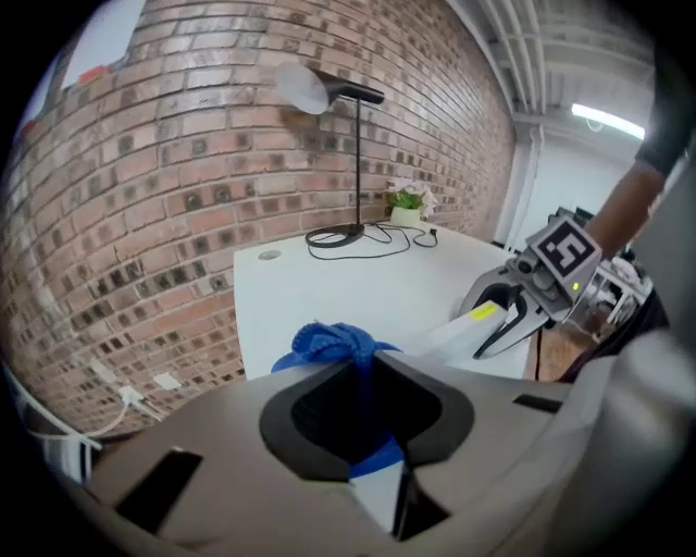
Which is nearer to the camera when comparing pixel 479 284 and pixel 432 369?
pixel 432 369

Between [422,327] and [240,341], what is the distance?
9.65 inches

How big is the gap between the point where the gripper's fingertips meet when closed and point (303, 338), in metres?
0.051

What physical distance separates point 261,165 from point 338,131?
0.850ft

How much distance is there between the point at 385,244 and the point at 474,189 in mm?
1378

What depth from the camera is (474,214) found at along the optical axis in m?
1.448

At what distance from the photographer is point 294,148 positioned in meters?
0.371

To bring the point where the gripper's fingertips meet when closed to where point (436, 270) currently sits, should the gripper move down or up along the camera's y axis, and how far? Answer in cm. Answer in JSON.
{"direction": "up", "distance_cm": 5.6}

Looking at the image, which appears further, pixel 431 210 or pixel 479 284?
pixel 431 210

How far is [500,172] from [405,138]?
7.200 feet

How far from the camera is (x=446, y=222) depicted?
43.16 inches

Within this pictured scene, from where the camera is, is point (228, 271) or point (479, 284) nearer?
point (479, 284)

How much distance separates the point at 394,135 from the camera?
1.749 feet

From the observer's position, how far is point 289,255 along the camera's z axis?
384mm

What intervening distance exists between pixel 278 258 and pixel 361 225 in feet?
0.973

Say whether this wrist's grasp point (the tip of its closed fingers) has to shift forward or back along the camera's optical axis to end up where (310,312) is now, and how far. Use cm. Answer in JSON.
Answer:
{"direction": "forward", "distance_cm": 12.0}

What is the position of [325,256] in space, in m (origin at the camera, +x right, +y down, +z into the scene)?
(-0.088, -0.037, 0.389)

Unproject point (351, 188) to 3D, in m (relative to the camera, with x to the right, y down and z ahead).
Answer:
(-0.036, -0.293, 0.541)

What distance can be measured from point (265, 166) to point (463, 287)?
560mm

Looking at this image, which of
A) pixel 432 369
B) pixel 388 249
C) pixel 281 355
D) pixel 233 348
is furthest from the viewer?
pixel 233 348

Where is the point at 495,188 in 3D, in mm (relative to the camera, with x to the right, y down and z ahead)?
(1778, -1105, 1676)

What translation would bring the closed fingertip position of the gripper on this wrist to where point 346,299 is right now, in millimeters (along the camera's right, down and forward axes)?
(-33, -8, 151)

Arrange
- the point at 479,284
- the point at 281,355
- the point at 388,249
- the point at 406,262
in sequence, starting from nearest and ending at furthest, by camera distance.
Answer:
1. the point at 281,355
2. the point at 479,284
3. the point at 406,262
4. the point at 388,249

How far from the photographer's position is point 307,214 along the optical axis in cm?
48.8

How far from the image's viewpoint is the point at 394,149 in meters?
0.565

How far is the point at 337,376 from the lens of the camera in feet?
0.258

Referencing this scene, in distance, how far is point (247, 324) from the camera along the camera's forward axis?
0.197 m
